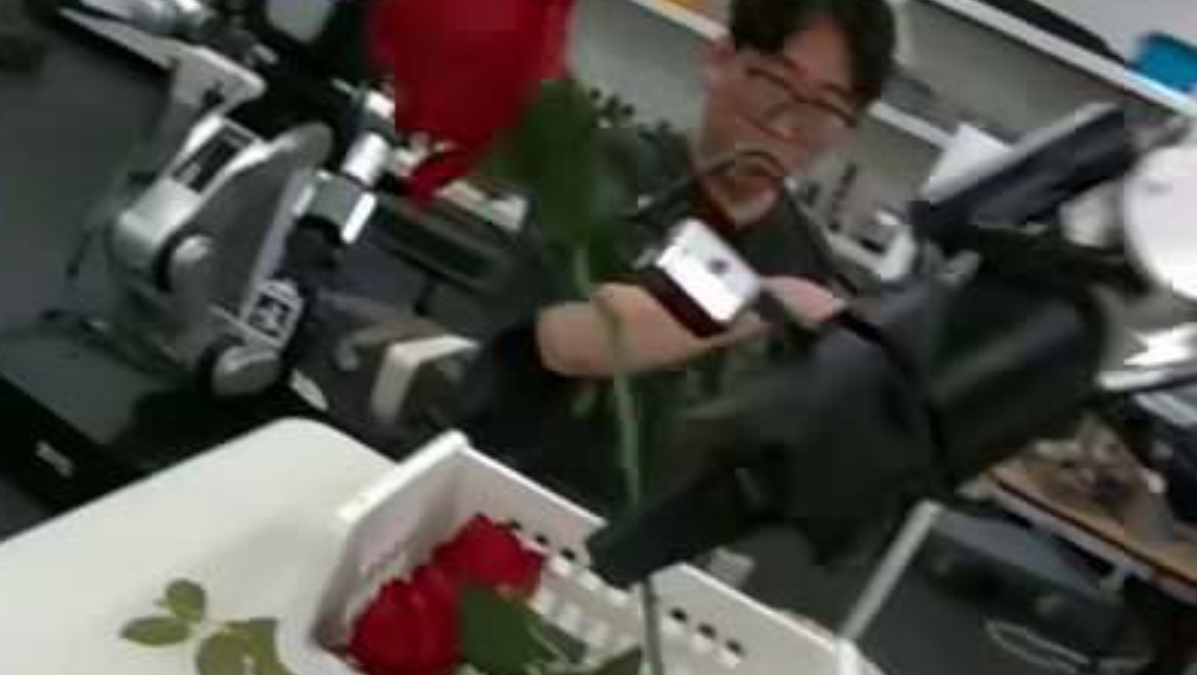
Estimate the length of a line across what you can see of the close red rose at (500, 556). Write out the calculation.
True span ≈ 8.1 cm
Endpoints: (441, 546), (542, 564)
Apparent span = √((542 − 441)² + (564 − 546)²) = 103 px
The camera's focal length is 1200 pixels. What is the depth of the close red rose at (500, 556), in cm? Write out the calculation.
Depth = focal length × true span ÷ apparent span = 1200 × 8.1 ÷ 103 = 94.4 cm
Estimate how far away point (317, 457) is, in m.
1.12
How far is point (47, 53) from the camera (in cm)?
559.6
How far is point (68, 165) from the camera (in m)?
4.25
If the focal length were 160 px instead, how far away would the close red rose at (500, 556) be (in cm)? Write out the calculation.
Depth = focal length × true span ÷ apparent span = 160 × 8.1 ÷ 103 = 12.6 cm
